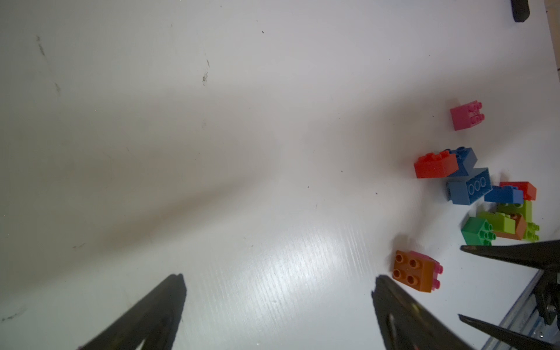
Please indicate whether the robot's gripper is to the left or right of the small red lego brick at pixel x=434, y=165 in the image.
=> Left
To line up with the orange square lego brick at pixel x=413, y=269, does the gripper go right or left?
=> Right
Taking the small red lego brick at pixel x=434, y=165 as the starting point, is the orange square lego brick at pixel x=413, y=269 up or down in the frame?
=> Down
